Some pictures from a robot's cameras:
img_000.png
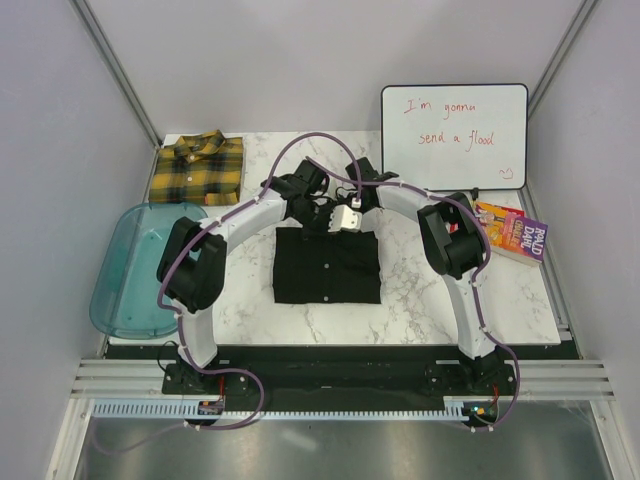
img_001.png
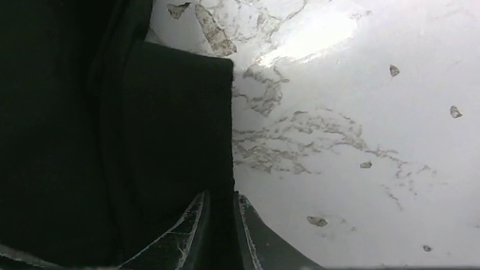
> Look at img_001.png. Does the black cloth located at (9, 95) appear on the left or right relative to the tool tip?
left
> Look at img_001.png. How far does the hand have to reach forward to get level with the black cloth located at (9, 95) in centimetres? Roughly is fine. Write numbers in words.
two centimetres
